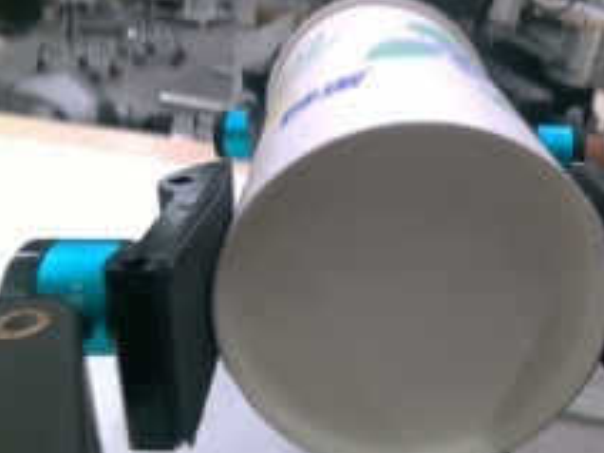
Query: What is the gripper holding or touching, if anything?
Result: It is holding a white paper cup with a printed design.
Query: What is the Euclidean distance between the paper cup at pixel column 411, row 246 and the surface at column 519, row 149 (centimeters)? A rough figure will do.
Result: 2 centimetres
Query: Which is the more faraway one, the surface at column 383, row 386 or the surface at column 141, row 38?
Result: the surface at column 141, row 38
Query: please estimate depth for the surface at column 554, row 277
(in centimeters) A rough figure will do.
Result: 8 centimetres
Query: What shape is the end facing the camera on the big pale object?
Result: It is round, like a circle.
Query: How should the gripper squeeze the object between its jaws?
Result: Gently, so it doesn't crush
Query: How far is the paper cup at pixel column 411, row 246 from me, looking through this camera (centimeters)? A rough figure will do.
Result: 8 centimetres
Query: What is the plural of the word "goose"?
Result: Geese
